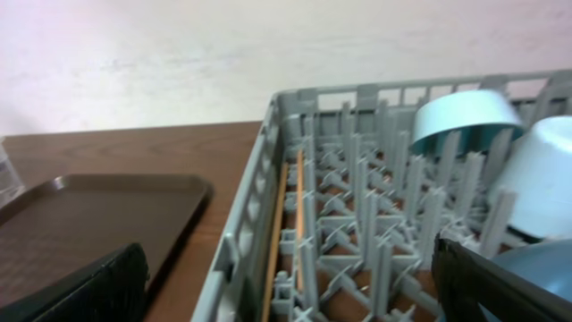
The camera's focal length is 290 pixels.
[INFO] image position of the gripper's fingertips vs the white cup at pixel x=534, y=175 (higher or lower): lower
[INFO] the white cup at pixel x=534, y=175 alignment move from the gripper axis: right 202 mm; down 37 mm
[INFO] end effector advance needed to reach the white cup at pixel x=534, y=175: 135 mm
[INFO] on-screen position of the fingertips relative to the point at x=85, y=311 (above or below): above
